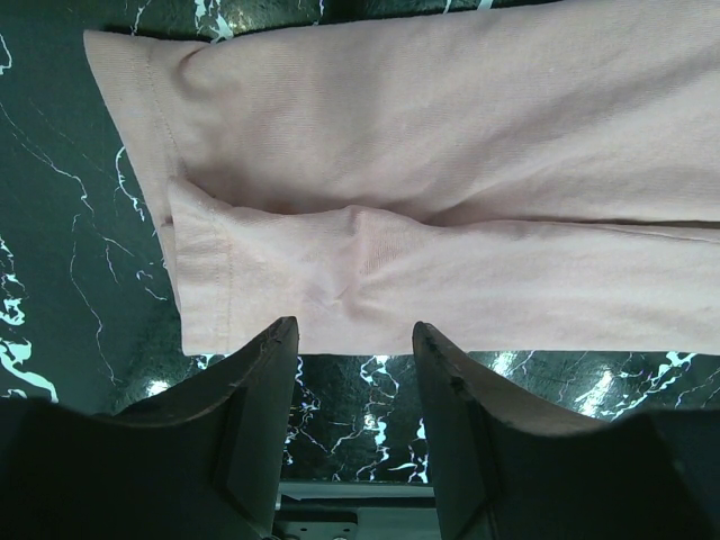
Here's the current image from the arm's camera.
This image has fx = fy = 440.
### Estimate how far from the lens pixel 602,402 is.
325 mm

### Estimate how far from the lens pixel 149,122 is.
184 mm

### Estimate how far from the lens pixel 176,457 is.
53 mm

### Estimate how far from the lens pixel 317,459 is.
356 mm

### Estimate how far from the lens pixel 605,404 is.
327 mm

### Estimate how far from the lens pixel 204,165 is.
200 mm

